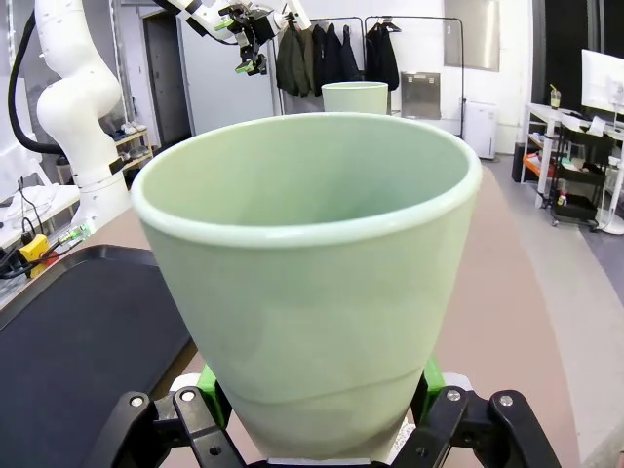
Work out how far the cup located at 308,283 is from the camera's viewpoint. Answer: 6.1 cm
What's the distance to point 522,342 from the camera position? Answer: 23.9 cm
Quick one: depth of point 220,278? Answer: 6.2 cm
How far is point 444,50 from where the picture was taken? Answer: 306.5 cm
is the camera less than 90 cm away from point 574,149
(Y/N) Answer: N
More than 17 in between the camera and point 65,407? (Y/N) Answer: N
